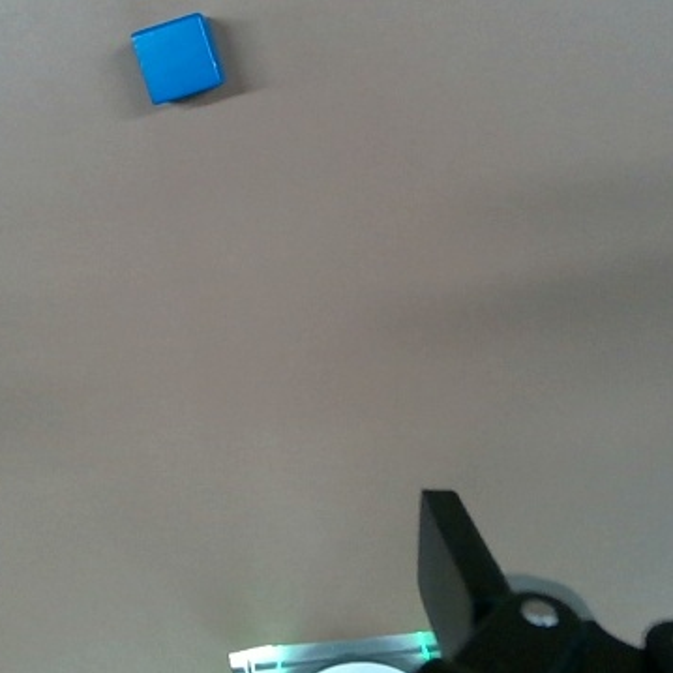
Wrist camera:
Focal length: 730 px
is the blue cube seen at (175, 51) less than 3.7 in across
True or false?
true

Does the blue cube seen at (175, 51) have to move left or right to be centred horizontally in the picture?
right

